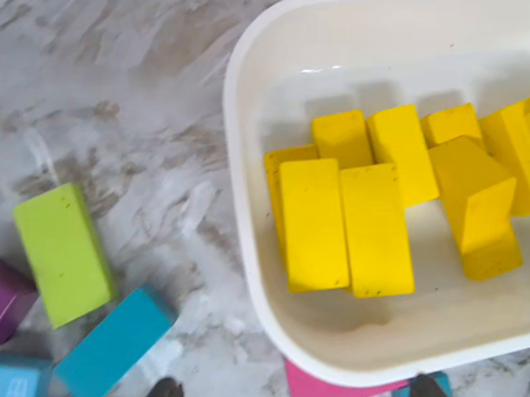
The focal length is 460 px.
Is the arm more likely to bump nearby things while moving the teal block at pixel [100, 360] than while moving the white bin at pixel [493, 38]? -> No
Suppose you set the teal block at pixel [100, 360] and the white bin at pixel [493, 38] one over the other. Which one could be fully concealed beneath the other, the white bin at pixel [493, 38] or the teal block at pixel [100, 360]? -> The teal block
